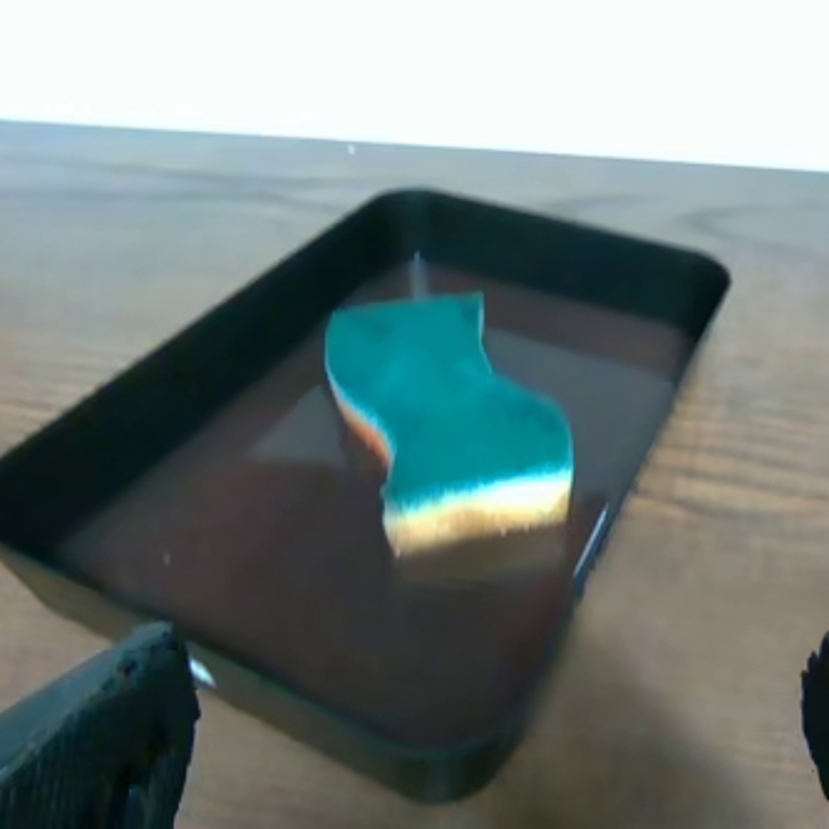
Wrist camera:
Input: How far must I push the gripper forward so the fingertips line up with the rectangular dark tray at pixel (x=179, y=510)?
Output: ~172 millimetres
Input: Compute the lateral displacement of the rectangular dark tray at pixel (x=179, y=510) from the center of the fingertips.
Output: left: 117 millimetres
